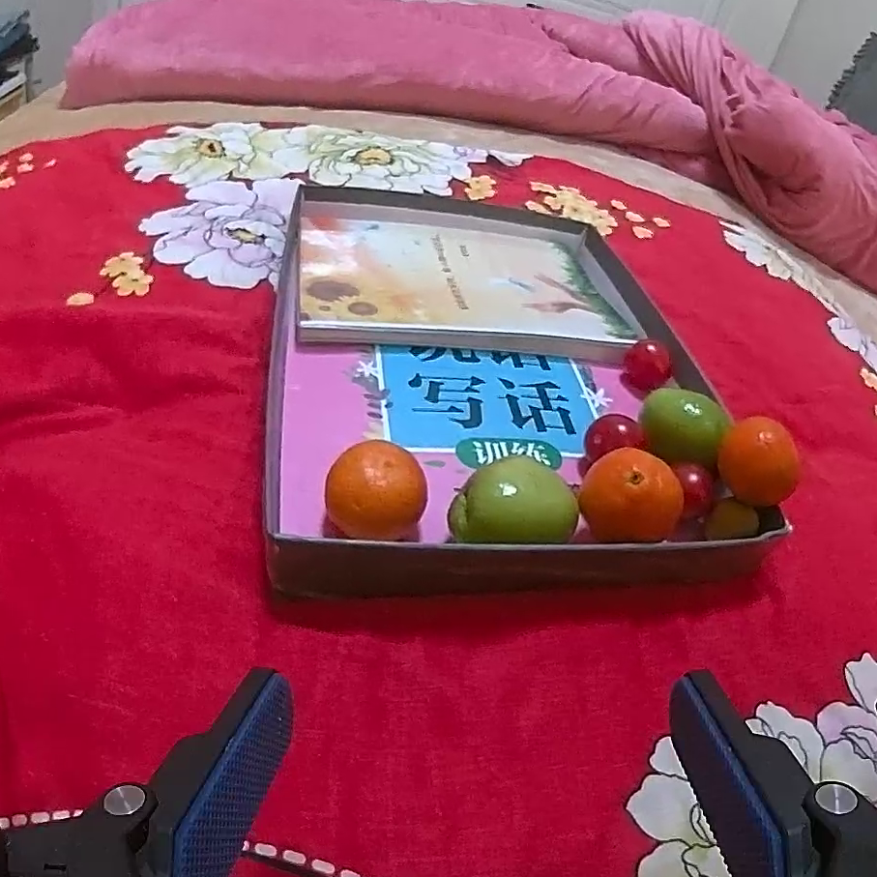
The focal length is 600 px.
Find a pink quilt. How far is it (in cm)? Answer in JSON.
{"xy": [657, 85], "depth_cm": 68.7}
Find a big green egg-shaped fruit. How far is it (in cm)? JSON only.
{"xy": [511, 500], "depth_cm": 21.1}
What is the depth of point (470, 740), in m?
0.193
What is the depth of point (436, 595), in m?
0.221
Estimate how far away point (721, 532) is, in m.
0.257
